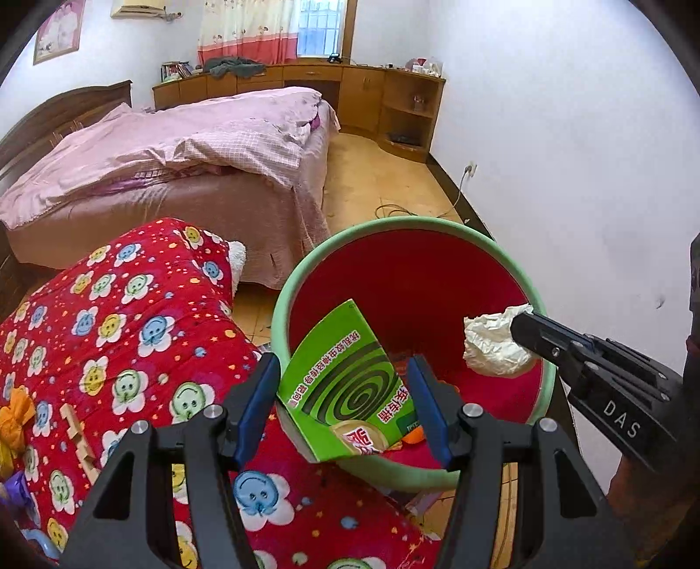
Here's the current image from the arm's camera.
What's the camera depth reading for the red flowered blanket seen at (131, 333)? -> around 170 mm
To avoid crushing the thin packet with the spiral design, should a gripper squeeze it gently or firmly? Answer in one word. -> Gently
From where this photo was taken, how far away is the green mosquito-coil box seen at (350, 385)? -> around 112 mm
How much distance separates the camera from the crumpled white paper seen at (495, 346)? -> around 146 mm
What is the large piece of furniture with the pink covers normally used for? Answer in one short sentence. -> It is used for sleeping on.
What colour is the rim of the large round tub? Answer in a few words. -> Light green
